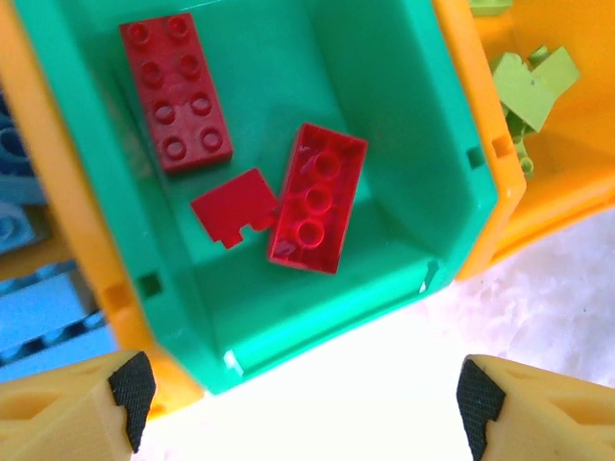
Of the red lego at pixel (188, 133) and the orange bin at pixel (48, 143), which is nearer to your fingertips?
the orange bin
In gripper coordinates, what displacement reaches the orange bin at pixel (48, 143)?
left 69 mm, up 49 mm, forward 32 mm
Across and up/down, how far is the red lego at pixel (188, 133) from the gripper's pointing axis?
left 50 mm, up 39 mm
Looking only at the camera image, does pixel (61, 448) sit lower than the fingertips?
yes
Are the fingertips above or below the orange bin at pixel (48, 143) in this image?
below
